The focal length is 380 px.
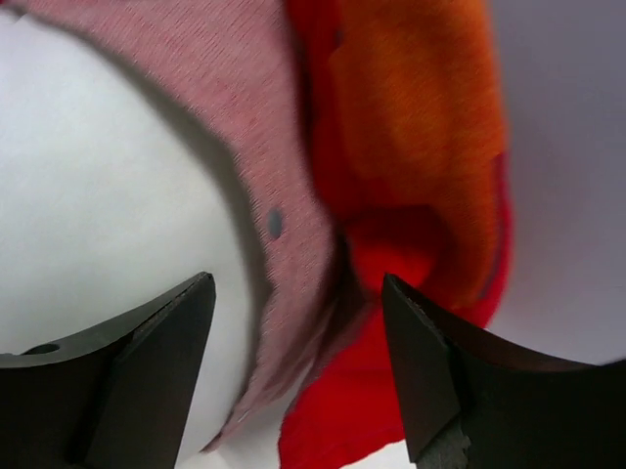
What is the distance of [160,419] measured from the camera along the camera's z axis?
98mm

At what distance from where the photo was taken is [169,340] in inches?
4.07

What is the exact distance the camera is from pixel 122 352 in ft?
0.261

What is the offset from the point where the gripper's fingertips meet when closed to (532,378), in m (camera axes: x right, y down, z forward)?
(0.034, 0.001, -0.101)

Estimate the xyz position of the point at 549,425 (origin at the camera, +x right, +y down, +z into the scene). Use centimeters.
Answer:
(3.1, 2.5, 5.0)

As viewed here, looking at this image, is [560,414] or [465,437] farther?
[465,437]

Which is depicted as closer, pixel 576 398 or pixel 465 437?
pixel 576 398

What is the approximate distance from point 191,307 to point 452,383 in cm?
8.0

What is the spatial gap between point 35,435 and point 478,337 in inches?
3.35

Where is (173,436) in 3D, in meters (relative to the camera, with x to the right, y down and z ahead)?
(-0.040, 0.056, 0.108)

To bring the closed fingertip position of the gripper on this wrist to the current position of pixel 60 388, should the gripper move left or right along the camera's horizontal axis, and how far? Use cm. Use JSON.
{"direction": "left", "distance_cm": 3.3}

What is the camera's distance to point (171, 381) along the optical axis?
105 mm

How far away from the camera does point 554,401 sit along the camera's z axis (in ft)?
0.155

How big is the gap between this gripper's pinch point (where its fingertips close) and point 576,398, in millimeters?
111

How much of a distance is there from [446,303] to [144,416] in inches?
5.33

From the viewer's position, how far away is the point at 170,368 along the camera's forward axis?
0.105 m

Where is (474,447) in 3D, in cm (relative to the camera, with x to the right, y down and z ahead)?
(2.9, 3.8, 6.9)

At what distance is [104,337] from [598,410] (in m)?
0.088

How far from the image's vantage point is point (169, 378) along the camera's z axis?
0.341ft

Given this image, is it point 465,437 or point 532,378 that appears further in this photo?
point 465,437

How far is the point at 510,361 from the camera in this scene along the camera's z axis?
0.069 meters

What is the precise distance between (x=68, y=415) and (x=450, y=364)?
2.73 inches

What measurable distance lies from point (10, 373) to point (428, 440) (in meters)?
0.084

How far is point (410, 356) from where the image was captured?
107mm
